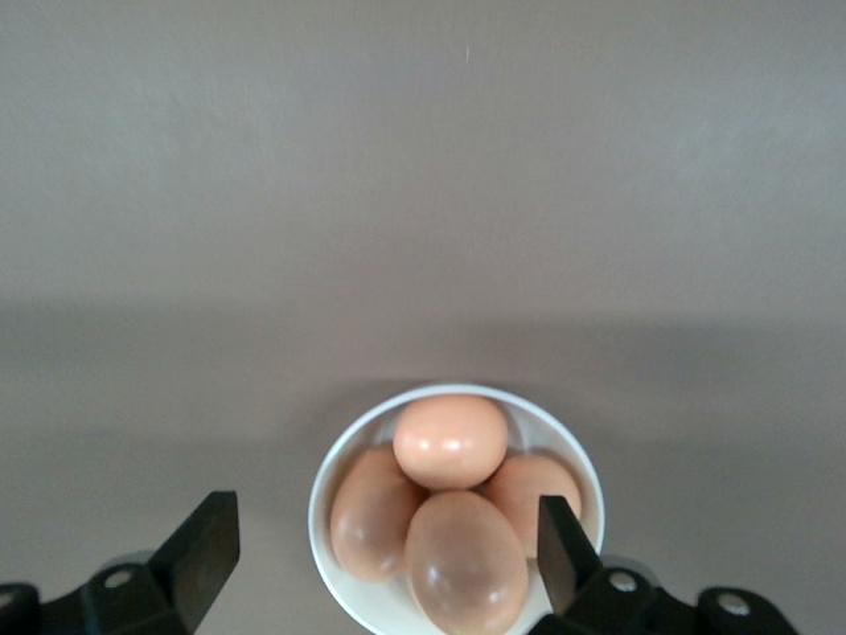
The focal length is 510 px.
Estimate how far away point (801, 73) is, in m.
0.221
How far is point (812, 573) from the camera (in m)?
0.261
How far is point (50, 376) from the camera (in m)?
0.244
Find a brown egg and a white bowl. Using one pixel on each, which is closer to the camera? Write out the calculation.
Brown egg: pixel (468, 572), depth ≈ 17.5 cm
White bowl: pixel (384, 607), depth ≈ 22.1 cm
Depths: 17.5 < 22.1
Closer: brown egg
